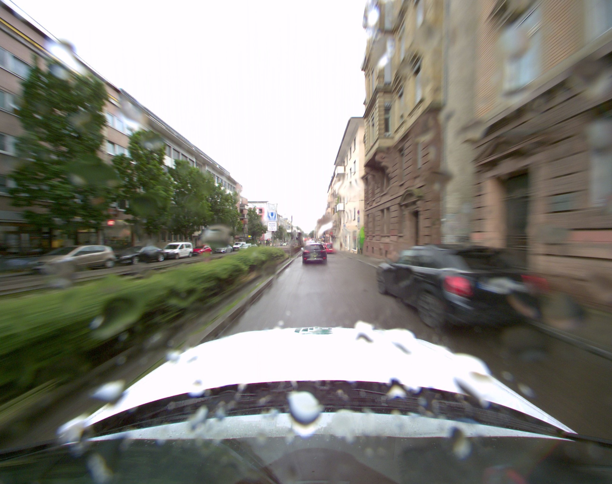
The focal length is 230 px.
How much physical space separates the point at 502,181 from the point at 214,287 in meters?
8.91

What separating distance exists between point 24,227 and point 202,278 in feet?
77.5

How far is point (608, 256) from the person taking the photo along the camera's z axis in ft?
14.0

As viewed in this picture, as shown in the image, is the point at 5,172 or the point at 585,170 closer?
the point at 585,170

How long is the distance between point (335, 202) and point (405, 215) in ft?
112

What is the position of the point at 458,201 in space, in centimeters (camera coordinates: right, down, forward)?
(702, -184, 1082)

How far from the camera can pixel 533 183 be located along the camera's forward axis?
564 cm

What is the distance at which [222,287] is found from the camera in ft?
19.8

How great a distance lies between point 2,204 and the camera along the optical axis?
1530cm

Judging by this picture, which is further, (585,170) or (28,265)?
(28,265)

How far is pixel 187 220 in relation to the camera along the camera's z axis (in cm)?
2915

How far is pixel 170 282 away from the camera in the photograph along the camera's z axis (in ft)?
12.4

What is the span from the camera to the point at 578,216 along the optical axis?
484 cm

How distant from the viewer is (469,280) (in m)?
3.65

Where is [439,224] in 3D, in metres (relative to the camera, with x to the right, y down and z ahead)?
(6.06, -0.74, 10.71)

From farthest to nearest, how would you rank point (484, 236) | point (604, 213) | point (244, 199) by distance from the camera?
point (244, 199) → point (484, 236) → point (604, 213)

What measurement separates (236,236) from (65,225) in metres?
48.1

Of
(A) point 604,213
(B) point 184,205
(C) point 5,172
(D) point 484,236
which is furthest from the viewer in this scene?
(B) point 184,205

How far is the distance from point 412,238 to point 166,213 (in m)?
23.4

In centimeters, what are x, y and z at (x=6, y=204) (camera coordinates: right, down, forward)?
(-2054, -242, 1546)

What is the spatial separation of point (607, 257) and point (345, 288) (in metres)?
5.51

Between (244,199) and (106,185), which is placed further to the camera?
(244,199)

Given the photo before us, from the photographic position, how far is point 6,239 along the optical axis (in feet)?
61.1
